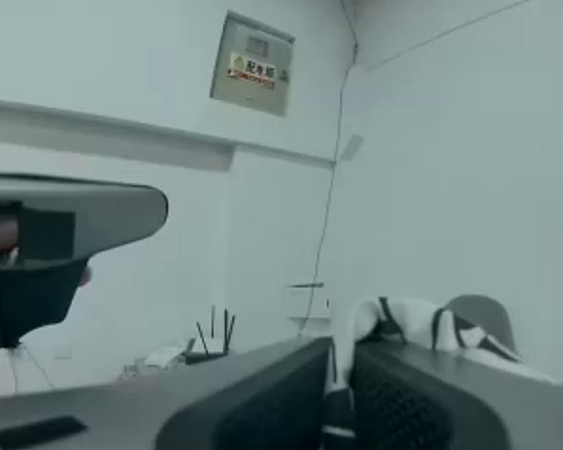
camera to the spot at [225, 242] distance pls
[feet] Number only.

5.4

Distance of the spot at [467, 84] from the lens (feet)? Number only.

3.8

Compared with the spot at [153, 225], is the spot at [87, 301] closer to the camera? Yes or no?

no

